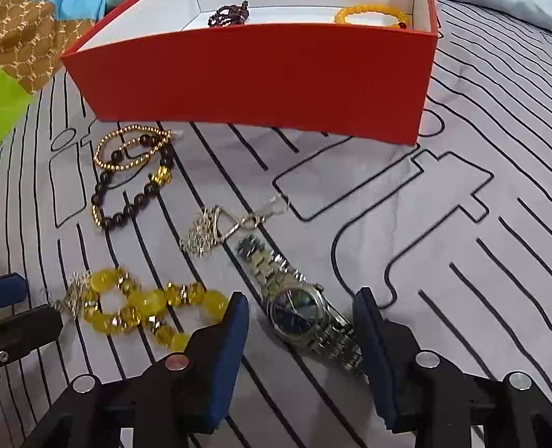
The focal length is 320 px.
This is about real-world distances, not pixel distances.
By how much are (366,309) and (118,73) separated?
0.186m

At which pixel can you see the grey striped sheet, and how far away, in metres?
(533, 288), 0.106 metres

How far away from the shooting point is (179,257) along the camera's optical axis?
0.485 feet

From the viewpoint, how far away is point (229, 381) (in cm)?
8.2

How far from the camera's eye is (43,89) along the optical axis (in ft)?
0.936

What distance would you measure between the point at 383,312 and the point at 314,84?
0.346 feet

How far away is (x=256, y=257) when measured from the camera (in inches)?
5.53

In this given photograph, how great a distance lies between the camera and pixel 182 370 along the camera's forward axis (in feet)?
0.246

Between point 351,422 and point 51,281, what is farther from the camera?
point 51,281

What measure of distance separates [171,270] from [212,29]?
4.45 inches

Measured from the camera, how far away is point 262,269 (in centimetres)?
13.7

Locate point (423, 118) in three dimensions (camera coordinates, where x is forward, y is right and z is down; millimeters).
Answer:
(162, 83, -61)

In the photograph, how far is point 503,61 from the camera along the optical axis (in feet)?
0.593

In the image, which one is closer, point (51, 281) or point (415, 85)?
point (415, 85)

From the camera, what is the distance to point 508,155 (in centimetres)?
14.1

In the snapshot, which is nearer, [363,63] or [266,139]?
[363,63]

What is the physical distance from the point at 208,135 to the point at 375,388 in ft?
0.521

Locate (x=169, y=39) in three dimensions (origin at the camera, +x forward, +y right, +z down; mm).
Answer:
(133, -54, -91)
